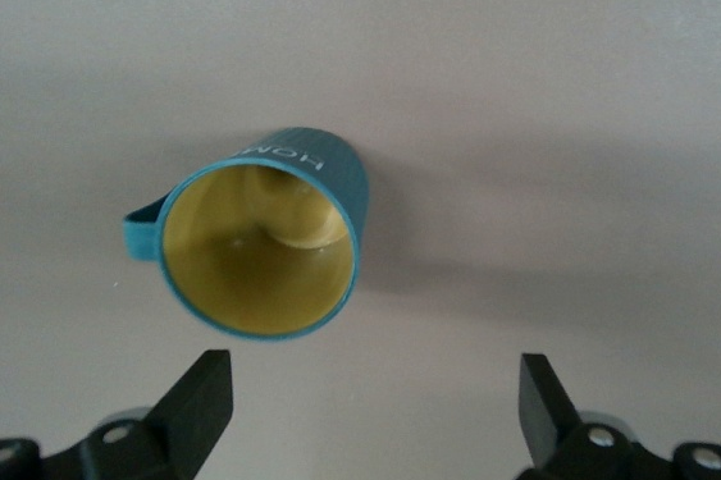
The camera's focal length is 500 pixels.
From the hand's current position, the handle seen at [141, 223] is to the left.
From the current fingertip position, the cup seen at [254, 238] is reached by moving 80 mm to the left, 13 mm up and 127 mm forward.
Judging by eye, the handle seen at [141, 223] is 225 mm from the camera.
In the tool frame, the up-or-down offset from the tool line to the handle seen at [141, 223] is 34 mm up.
